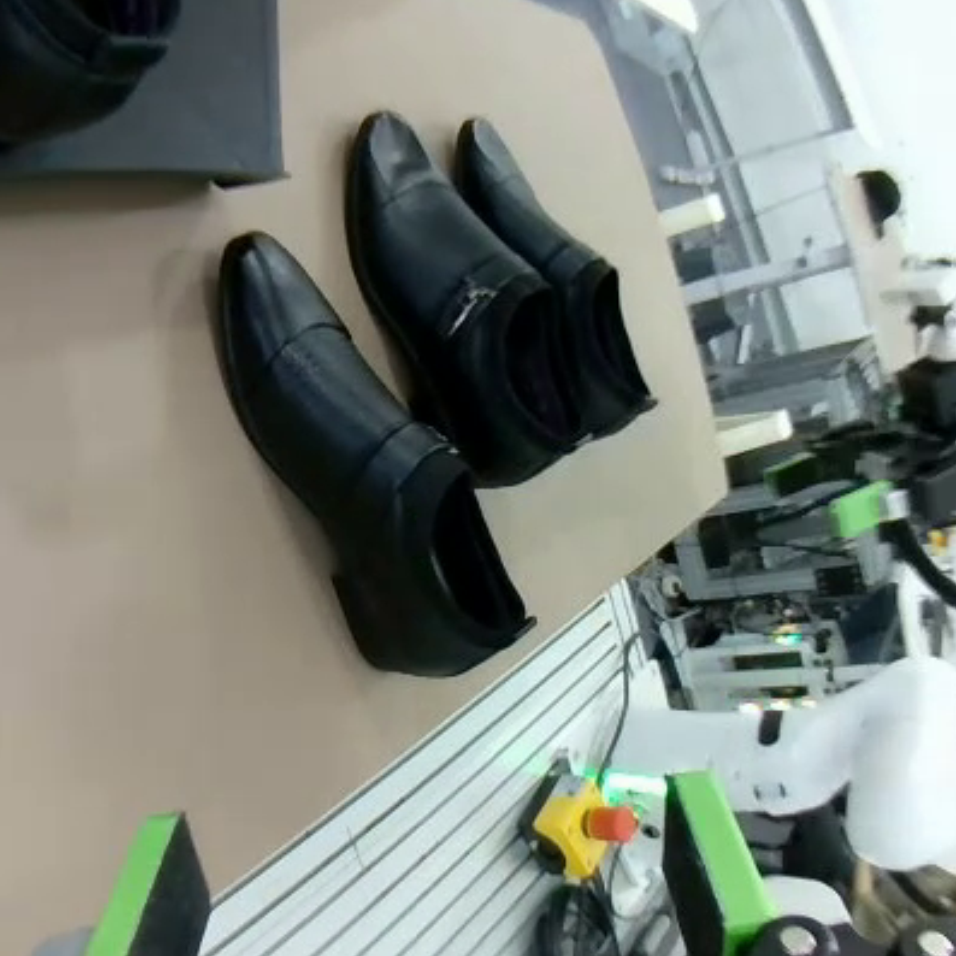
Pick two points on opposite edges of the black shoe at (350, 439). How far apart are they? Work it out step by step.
Physical size ≈ 27.2 cm
Edge pixels: (244, 237), (469, 665)
Size in pixels = √((469 - 244)² + (665 - 237)²) = 484 px
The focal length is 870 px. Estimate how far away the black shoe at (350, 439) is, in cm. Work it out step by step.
Depth = focal length · physical size / size in pixels = 870 · 27.2 / 484 = 48.9 cm
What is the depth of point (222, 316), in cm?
46.7
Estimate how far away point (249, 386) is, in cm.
46.1
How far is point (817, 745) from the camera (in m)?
0.814
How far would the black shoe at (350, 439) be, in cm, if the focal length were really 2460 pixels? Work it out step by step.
Depth = focal length · physical size / size in pixels = 2460 · 27.2 / 484 = 138.2 cm
